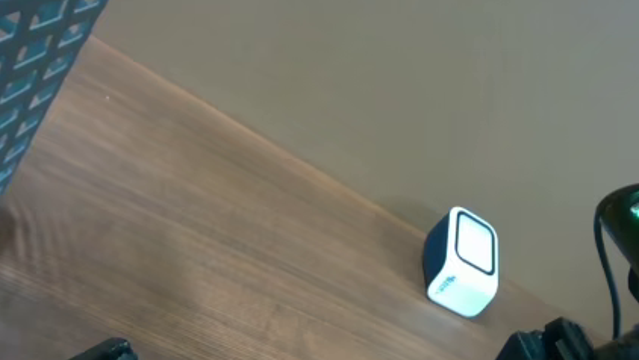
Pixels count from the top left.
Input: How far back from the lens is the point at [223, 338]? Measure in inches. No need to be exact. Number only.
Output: 17
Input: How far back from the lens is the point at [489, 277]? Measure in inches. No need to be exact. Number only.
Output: 25
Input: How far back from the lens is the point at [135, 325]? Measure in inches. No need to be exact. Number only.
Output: 15
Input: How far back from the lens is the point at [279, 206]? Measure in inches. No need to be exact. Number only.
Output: 24
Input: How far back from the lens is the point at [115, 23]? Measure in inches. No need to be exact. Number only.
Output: 26
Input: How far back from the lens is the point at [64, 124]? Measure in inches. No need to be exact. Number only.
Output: 20
